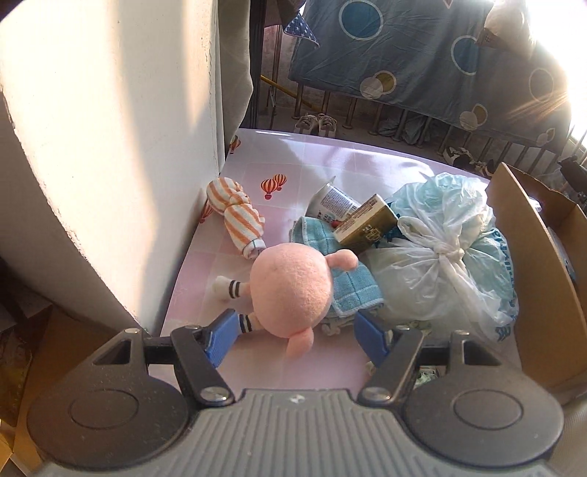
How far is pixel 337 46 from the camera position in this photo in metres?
1.037

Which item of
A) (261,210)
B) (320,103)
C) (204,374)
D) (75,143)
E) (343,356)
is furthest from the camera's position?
(320,103)

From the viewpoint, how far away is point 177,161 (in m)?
0.278

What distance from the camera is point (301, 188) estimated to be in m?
0.431

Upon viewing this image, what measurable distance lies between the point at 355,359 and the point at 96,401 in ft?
0.859

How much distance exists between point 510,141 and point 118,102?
1.835 metres

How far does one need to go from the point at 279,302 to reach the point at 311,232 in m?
0.127

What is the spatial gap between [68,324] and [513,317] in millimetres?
608

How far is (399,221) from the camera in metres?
0.331

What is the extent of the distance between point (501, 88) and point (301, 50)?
108.9 centimetres

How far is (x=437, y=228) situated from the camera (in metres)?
0.295

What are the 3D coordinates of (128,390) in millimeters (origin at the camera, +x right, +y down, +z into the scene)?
(-44, 36, 54)

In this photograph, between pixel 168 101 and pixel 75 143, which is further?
pixel 168 101

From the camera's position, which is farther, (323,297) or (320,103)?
(320,103)

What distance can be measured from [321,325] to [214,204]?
0.697ft

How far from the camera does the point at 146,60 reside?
159 mm

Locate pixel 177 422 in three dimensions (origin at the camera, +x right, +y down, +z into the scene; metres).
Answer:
(-0.026, 0.038, 0.048)

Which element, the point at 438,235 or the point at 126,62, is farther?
the point at 438,235

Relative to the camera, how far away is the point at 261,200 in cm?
40.8

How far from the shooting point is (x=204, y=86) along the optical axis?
0.287m

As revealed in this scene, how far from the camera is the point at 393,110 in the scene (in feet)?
4.348

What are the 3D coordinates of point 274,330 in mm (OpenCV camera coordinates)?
(-22, 75, 252)

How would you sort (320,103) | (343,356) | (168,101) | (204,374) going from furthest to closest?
(320,103) → (343,356) → (168,101) → (204,374)
